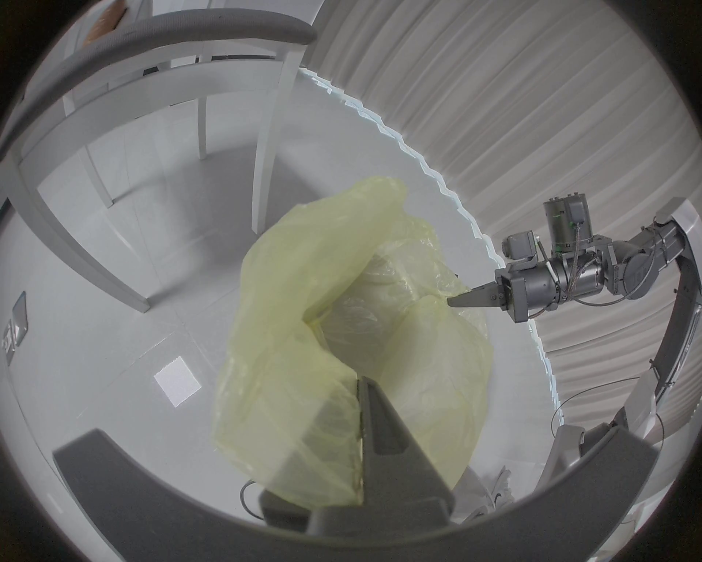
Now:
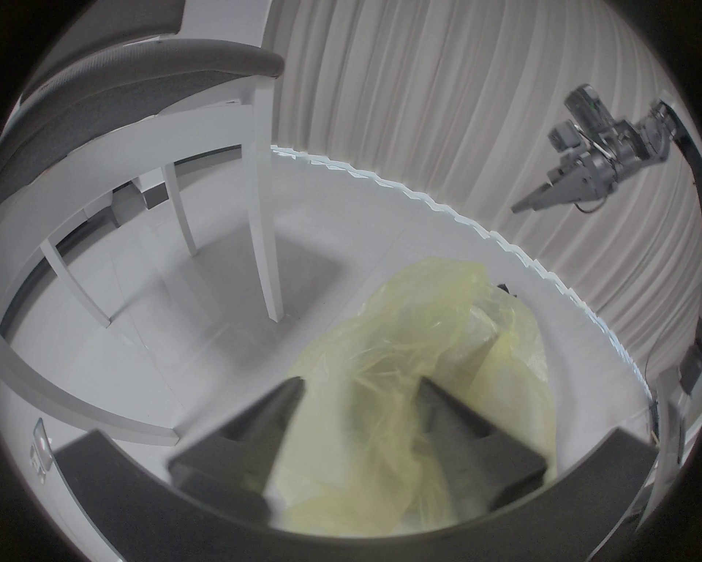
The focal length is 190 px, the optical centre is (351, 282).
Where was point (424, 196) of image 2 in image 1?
[438, 176]
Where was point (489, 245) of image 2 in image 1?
[477, 246]
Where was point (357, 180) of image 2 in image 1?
[381, 136]
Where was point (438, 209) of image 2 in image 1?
[445, 193]
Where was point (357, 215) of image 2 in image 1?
[364, 168]
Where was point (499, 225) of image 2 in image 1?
[494, 232]
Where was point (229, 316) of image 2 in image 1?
[218, 219]
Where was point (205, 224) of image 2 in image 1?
[220, 132]
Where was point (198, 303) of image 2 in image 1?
[195, 201]
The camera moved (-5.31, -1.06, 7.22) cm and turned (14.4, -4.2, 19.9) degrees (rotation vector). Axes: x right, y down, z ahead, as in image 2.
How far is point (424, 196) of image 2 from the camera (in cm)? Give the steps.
Match in image 1: (438, 176)
Lens distortion: too large to triangulate
Depth by eye ≈ 121.4 cm
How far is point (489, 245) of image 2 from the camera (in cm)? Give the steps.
Match in image 1: (477, 246)
Lens distortion: too large to triangulate
Depth by eye ≈ 98.9 cm
